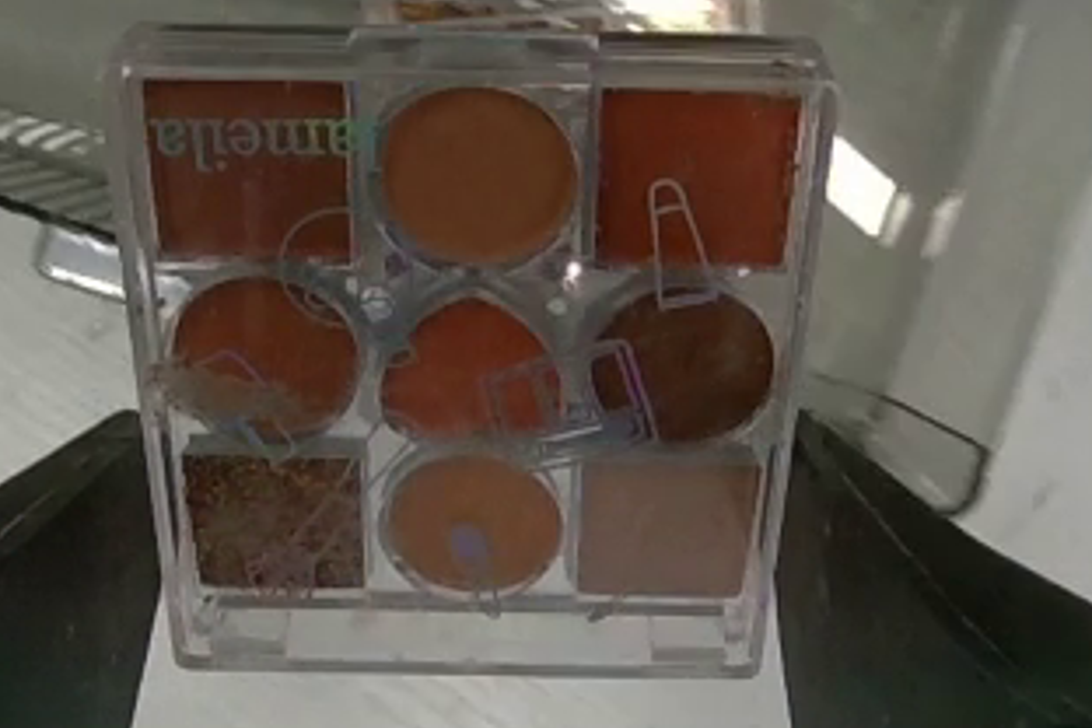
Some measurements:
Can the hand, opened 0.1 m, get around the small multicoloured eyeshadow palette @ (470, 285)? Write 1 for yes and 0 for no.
1
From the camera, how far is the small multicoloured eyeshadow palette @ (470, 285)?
about 12.4 cm
